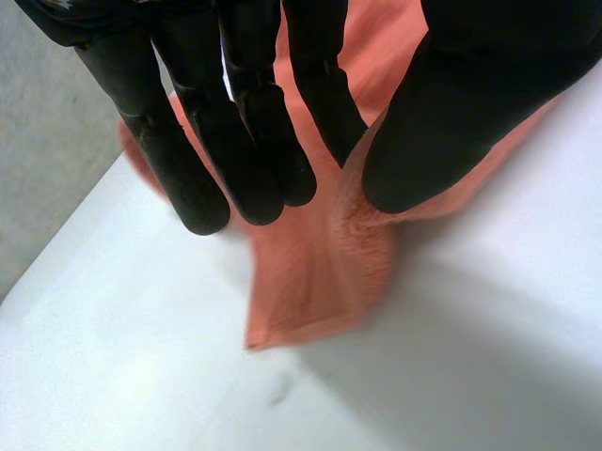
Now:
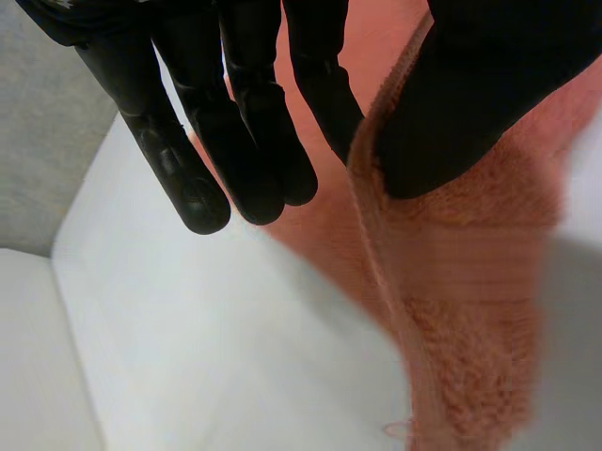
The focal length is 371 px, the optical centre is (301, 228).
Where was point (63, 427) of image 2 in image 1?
out of view
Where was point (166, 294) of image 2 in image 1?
[91, 394]
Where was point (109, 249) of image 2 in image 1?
[51, 325]
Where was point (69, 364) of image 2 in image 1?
out of view
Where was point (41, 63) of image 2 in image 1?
[33, 128]
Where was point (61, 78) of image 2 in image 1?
[49, 143]
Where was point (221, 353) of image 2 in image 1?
out of view
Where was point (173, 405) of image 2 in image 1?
out of view
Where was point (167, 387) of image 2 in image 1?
out of view
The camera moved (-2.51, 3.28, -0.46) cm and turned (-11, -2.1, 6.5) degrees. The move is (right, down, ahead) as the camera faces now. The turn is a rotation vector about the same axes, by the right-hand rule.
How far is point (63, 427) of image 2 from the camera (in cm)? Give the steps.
In image 1: out of view, so can't triangulate
Depth by eye: about 31.6 cm
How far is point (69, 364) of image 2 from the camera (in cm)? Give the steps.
In image 1: out of view, so can't triangulate
Depth by eye: about 39.0 cm
